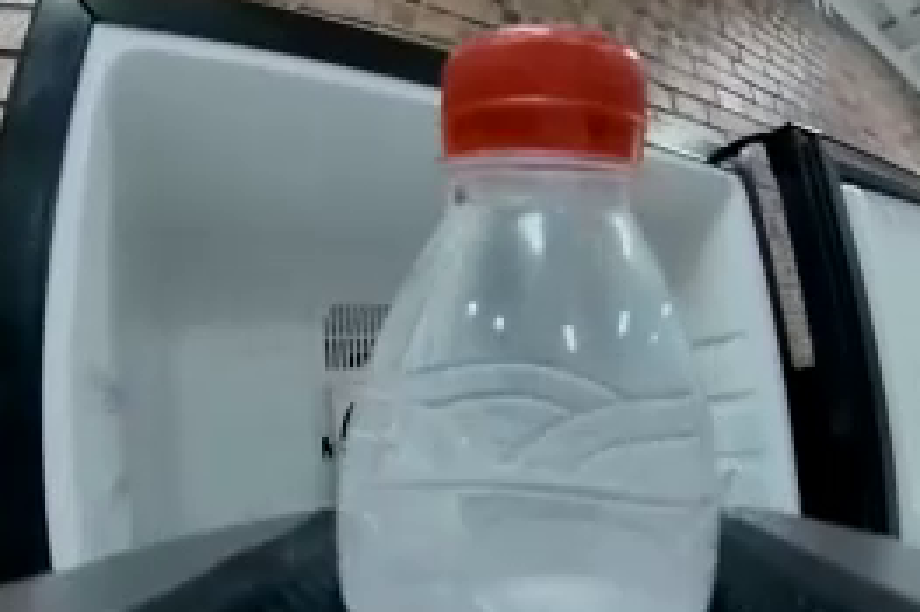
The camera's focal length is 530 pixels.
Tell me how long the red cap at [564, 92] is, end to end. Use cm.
about 2.8cm
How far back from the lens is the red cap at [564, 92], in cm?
about 6.5cm
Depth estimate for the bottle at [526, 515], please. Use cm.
about 5.9cm
